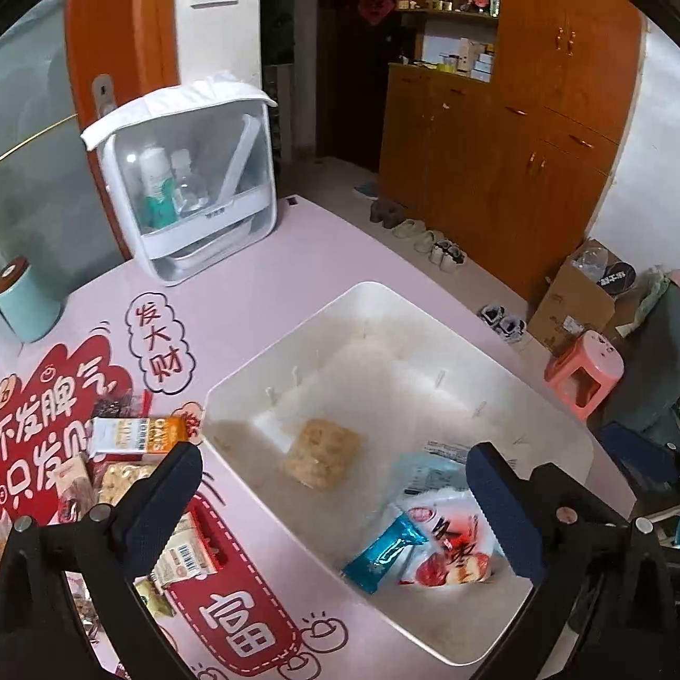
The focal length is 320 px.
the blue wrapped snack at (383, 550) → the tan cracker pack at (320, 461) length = 99 millimeters.
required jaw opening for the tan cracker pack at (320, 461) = 59 millimeters.
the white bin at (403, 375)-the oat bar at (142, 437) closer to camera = The oat bar.
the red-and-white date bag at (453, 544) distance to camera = 209 millimeters.
